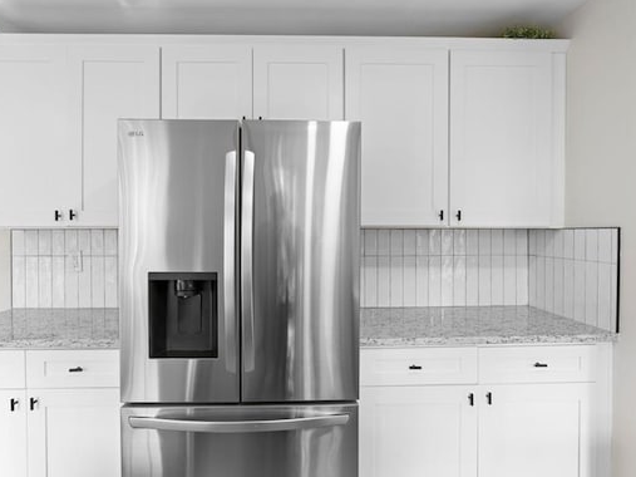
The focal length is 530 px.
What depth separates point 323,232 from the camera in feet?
6.29

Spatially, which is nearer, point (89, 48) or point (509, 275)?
point (89, 48)

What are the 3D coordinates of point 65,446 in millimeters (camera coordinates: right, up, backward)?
(-999, -822, -2083)

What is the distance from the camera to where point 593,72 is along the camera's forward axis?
7.70 ft

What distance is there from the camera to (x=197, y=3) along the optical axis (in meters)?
2.37

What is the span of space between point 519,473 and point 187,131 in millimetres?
1899

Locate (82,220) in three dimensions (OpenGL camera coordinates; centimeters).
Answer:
(-109, 8, -244)

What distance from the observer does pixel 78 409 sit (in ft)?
6.86

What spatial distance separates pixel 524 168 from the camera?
255 cm

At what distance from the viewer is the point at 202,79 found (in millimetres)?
2438

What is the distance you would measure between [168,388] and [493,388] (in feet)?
4.25

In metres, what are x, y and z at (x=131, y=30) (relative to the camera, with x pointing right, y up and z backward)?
(-0.94, 1.04, -2.67)

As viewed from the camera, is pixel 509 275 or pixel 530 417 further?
pixel 509 275

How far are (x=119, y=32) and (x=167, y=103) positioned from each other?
0.58 metres

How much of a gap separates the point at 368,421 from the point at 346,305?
546 mm

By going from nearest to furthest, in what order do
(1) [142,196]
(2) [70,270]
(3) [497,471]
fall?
(1) [142,196]
(3) [497,471]
(2) [70,270]

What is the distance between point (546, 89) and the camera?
8.39 feet

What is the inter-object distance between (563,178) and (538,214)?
21 cm

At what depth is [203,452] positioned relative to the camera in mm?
1913

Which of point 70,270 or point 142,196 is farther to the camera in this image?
point 70,270

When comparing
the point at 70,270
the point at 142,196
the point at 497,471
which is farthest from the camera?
the point at 70,270

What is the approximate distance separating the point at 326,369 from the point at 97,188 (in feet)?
4.43

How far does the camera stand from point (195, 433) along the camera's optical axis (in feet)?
6.27
